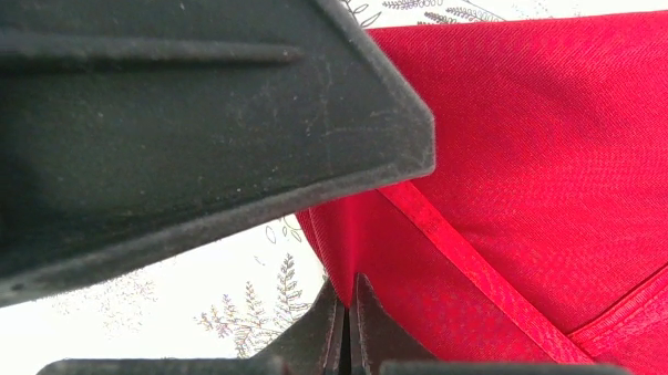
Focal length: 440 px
**Would you say the red napkin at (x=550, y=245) is left or right of the gripper?**
right

**What advance is still needed to bring the fingertips level with the red napkin?**
around 8 mm

